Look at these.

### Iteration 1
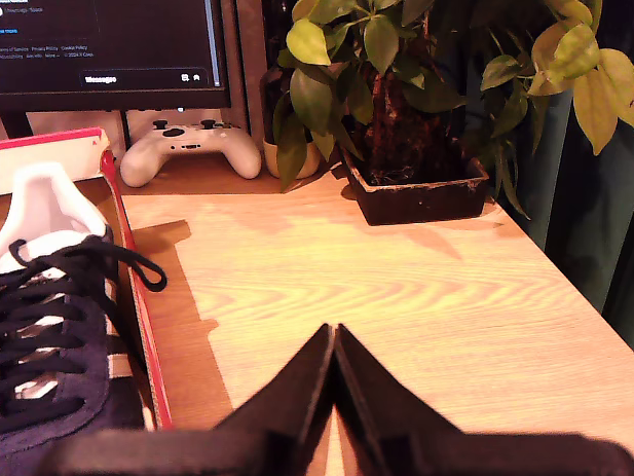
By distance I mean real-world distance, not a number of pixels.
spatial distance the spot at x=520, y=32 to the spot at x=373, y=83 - 132mm.
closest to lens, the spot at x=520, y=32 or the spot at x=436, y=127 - The spot at x=520, y=32.
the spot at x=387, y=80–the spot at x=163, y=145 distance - 271mm.

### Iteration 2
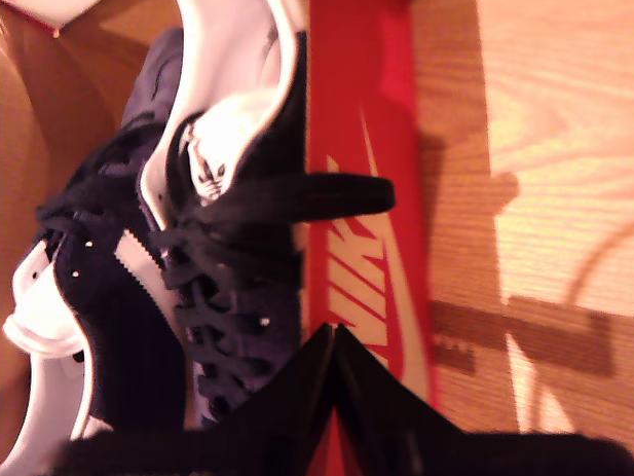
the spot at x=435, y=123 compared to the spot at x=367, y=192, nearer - The spot at x=367, y=192.
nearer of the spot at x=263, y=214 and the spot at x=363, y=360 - The spot at x=363, y=360.

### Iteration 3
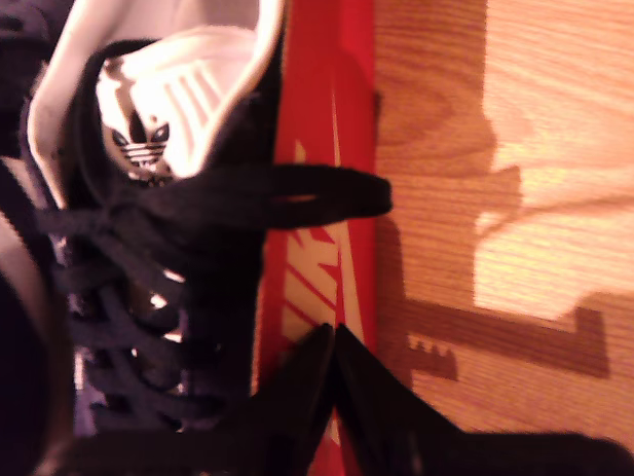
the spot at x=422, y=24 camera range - 189mm.
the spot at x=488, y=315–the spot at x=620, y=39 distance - 100mm.
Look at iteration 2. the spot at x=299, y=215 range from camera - 132mm.
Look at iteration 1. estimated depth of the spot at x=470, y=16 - 363mm.

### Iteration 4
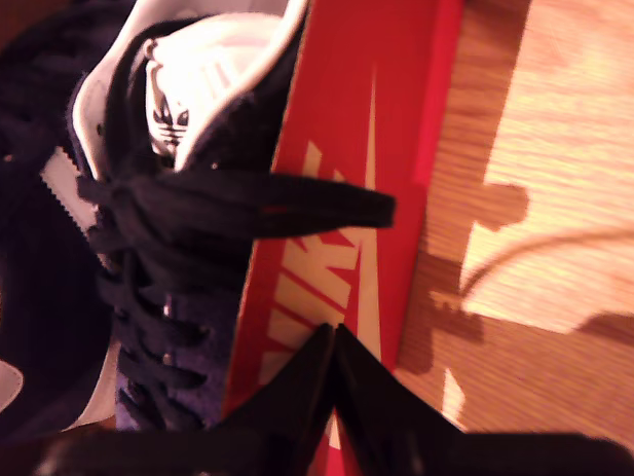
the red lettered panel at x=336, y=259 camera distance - 126mm.
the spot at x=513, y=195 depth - 158mm.

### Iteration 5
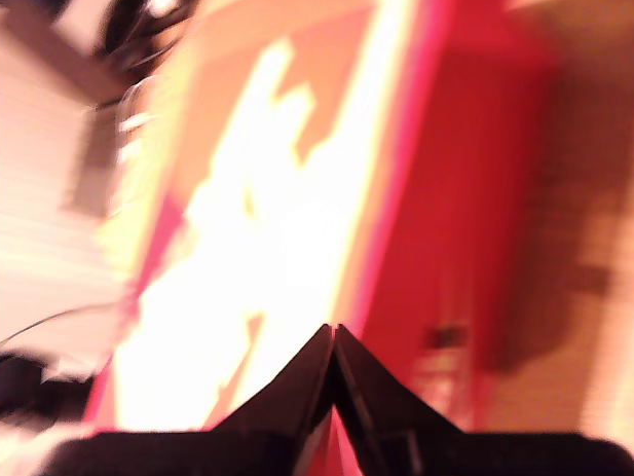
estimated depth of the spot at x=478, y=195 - 206mm.
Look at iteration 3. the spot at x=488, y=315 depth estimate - 160mm.
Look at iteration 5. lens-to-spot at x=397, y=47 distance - 178mm.
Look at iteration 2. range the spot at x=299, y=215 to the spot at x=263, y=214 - 10mm.
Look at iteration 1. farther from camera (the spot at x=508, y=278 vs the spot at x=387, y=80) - The spot at x=387, y=80.
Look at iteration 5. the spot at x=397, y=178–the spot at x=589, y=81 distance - 134mm.
